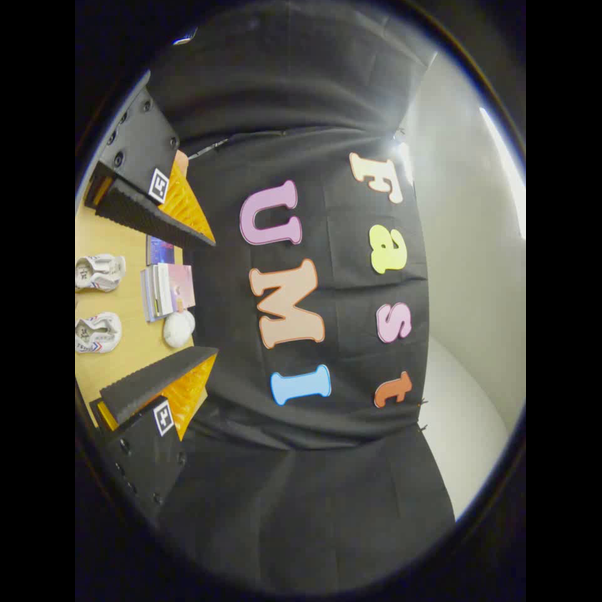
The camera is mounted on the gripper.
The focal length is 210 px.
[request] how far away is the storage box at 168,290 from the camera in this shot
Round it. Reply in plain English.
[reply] 0.53 metres from the camera.
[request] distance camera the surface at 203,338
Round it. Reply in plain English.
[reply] 0.89 metres from the camera.
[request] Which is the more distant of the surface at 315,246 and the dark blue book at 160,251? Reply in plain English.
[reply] Probably the surface at 315,246.
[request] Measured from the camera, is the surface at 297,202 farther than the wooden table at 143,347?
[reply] yes
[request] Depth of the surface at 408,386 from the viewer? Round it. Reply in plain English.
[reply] Around 1.03 metres.
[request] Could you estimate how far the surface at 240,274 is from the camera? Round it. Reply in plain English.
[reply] Looks like 0.89 metres.
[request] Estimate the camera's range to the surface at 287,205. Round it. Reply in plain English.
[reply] I'd estimate 0.88 metres.
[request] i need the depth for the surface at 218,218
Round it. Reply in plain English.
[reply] It's 0.85 metres away.
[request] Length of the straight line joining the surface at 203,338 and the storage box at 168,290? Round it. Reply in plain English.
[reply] roughly 0.43 metres
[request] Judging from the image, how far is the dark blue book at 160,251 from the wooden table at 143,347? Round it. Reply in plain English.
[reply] 0.34 metres
